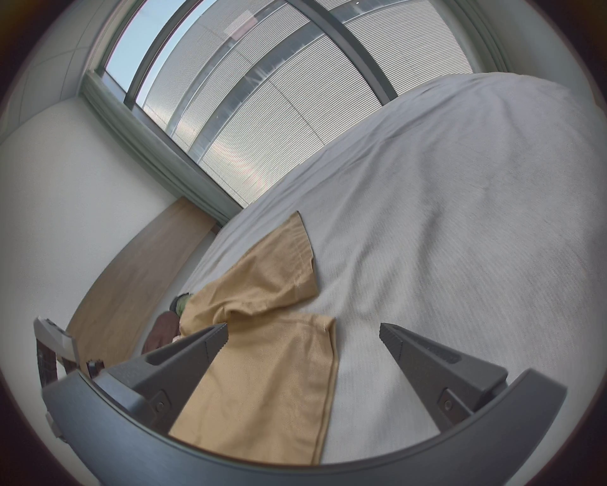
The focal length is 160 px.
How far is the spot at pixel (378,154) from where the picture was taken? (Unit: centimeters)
29.8
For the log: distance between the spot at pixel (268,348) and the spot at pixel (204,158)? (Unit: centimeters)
155.3
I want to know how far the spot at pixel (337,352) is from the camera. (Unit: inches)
4.5
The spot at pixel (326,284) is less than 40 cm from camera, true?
yep
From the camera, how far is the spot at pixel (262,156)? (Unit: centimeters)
115.0
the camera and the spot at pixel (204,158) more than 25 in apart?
yep
